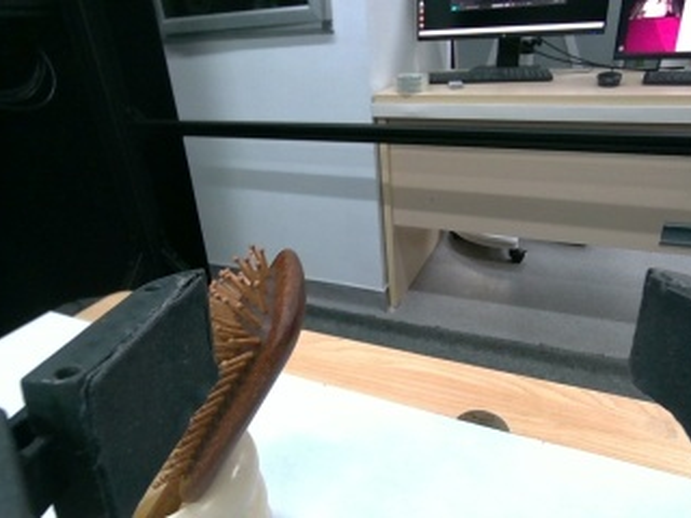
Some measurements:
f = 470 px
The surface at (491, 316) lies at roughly one hundred fifty-eight centimetres from the camera.
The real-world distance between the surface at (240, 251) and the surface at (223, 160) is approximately thirty-six centimetres.
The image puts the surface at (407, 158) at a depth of one hundred forty-three centimetres.
